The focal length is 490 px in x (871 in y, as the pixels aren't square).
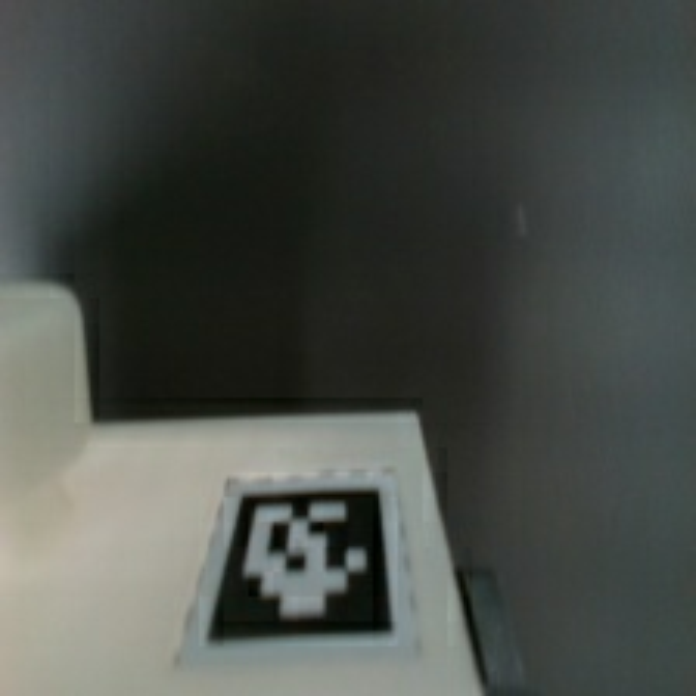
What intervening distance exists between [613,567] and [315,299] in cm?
9.1

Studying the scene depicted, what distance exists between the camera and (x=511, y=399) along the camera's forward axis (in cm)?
12.6

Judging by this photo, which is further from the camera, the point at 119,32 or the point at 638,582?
the point at 638,582

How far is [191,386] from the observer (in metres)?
0.12

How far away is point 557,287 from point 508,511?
35 mm

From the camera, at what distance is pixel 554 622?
13.6cm

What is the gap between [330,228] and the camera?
0.387 feet

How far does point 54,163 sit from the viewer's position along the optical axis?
11.4 cm

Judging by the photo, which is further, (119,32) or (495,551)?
(495,551)

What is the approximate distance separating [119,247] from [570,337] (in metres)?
0.11

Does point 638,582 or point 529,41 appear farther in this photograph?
point 638,582

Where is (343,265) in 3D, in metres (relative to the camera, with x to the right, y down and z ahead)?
(-0.002, -0.011, 0.119)

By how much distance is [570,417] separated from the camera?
127 millimetres

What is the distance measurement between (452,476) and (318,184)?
0.06 m

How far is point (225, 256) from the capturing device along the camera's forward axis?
0.12m

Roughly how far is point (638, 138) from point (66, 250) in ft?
0.45

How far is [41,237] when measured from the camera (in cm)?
11.6

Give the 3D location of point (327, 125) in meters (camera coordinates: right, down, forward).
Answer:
(-0.006, -0.028, 0.114)

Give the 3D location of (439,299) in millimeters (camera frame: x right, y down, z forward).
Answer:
(21, -6, 121)

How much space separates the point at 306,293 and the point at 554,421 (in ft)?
0.22

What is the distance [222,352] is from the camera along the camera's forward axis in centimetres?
12.2
